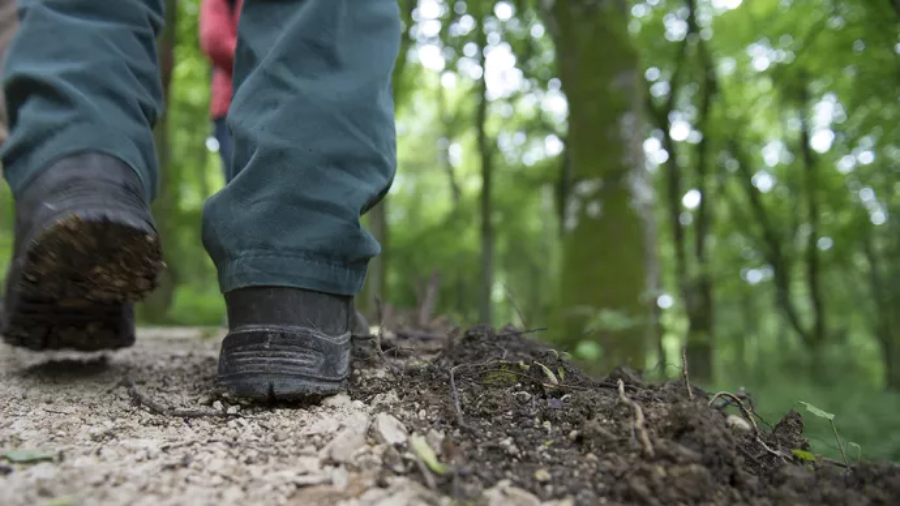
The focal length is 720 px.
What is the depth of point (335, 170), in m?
0.478
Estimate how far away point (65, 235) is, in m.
0.447
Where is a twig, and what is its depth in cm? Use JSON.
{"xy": [170, 411], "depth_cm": 46.3}
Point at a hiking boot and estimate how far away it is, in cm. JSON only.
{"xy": [286, 343], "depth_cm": 46.1}
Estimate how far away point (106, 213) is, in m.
0.448
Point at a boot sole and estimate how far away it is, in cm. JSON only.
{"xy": [274, 369], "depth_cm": 45.6}
